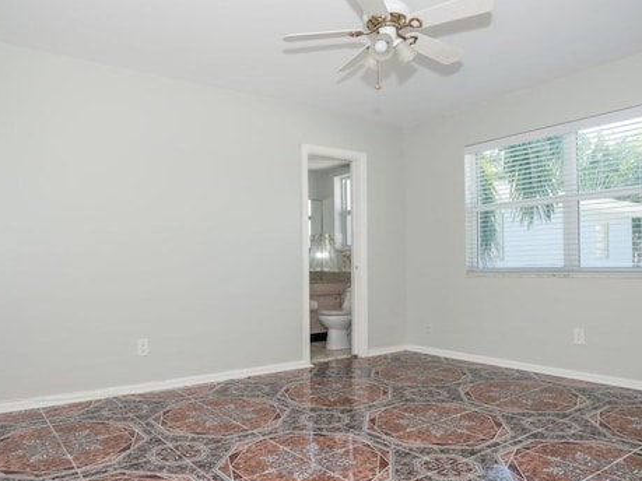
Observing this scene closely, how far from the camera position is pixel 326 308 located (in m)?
6.22

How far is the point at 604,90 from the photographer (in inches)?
161

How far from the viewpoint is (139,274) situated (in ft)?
12.6

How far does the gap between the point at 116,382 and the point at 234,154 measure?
201 centimetres

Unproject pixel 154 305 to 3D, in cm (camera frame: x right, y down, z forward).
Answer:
(-126, 49, 391)

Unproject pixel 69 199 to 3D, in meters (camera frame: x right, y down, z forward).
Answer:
(-1.76, -0.29, 3.57)

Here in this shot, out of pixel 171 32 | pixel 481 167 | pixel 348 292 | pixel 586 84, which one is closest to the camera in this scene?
pixel 171 32

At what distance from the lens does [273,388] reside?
12.9ft

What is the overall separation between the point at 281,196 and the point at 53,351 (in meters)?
2.20

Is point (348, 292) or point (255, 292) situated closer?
point (255, 292)

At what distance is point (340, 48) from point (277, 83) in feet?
2.65

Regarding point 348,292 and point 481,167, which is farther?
point 348,292

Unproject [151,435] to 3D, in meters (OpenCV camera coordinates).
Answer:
(-0.93, 1.07, 2.85)

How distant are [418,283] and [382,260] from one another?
47 centimetres

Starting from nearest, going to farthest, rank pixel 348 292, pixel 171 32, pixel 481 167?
pixel 171 32, pixel 481 167, pixel 348 292

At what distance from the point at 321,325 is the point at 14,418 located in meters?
3.72

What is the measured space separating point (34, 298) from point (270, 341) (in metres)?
1.92

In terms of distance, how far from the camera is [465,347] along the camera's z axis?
5.09 meters

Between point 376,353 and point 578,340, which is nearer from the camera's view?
point 578,340

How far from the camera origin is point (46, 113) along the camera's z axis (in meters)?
3.49

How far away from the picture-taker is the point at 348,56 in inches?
148

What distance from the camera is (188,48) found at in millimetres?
3504

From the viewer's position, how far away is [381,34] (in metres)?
2.68
